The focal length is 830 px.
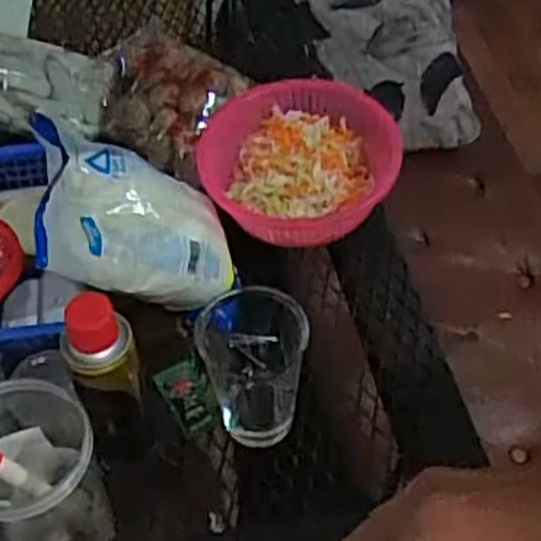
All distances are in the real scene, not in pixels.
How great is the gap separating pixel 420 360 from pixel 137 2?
0.62m

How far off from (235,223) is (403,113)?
0.62 meters

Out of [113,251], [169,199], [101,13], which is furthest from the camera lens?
[101,13]

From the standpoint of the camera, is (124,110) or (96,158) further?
(124,110)

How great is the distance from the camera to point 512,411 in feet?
3.58

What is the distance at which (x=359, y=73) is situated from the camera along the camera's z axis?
1325mm

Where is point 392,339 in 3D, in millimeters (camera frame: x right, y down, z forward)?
(109, 61, 755)

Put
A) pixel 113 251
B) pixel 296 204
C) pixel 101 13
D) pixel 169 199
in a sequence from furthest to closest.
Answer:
pixel 101 13 → pixel 296 204 → pixel 169 199 → pixel 113 251

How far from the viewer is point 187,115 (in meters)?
0.86

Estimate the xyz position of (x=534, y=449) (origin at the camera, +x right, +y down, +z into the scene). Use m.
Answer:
(0.323, 0.220, 1.053)

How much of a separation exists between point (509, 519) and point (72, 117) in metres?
0.66

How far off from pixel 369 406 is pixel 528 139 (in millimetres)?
1336

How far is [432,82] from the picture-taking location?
1346mm

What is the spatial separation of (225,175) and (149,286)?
8.64 inches

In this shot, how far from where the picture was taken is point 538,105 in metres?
1.94

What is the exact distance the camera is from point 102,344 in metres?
0.57

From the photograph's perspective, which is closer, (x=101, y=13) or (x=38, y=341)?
(x=38, y=341)

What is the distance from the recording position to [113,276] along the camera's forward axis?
66.6 cm

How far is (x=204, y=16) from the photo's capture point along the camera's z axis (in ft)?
3.58

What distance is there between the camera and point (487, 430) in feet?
3.50

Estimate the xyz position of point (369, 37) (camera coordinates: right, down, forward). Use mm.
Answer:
(161, -380, 1353)

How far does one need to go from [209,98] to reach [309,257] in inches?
7.93

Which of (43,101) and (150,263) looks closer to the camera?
(150,263)
